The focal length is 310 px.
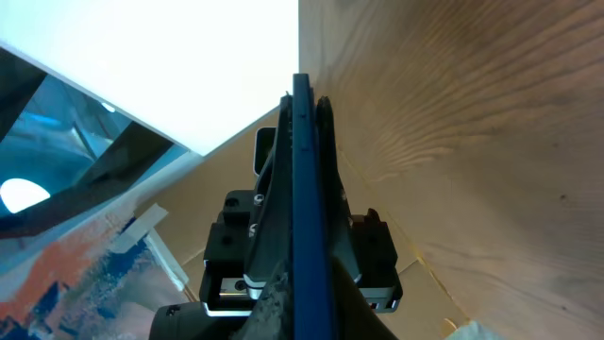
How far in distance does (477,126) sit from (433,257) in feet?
1.743

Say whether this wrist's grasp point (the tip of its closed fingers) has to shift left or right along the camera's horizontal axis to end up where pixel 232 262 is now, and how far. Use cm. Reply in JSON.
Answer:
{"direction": "left", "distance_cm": 3.5}

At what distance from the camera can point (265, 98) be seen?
2.689 ft

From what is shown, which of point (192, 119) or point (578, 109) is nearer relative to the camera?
point (578, 109)

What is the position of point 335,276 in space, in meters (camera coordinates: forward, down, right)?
(0.078, 0.028, 0.009)

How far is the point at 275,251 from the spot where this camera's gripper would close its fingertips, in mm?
33

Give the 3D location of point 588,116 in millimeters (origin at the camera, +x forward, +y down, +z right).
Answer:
(217, -37, 207)

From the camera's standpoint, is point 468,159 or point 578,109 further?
point 468,159

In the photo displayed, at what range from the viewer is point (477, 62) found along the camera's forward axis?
27.2cm

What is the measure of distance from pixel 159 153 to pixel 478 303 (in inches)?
34.81

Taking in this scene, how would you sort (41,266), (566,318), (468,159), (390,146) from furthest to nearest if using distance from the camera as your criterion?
1. (41,266)
2. (390,146)
3. (566,318)
4. (468,159)

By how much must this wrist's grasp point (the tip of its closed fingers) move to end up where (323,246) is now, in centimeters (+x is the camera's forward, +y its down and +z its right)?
(-1.6, -1.5, 0.6)

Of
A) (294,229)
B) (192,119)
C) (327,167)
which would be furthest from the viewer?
(192,119)

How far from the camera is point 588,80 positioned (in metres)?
0.203

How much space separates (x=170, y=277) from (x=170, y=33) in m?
0.664

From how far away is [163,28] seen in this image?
0.406 meters

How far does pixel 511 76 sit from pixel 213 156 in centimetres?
77.0

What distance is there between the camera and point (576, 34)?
192 mm

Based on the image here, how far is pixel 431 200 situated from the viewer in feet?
1.820

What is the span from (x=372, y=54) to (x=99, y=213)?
33.26 inches

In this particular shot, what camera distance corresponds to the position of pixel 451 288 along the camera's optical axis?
0.787m

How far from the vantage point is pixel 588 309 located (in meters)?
0.355

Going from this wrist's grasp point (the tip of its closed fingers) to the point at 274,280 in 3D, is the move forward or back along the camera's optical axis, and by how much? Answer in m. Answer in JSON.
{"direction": "back", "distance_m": 0.017}

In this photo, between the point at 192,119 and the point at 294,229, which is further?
the point at 192,119

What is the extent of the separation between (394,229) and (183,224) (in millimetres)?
601

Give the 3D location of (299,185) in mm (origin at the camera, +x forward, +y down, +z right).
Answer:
(94, 5, 0)

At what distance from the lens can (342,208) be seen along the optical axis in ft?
0.399
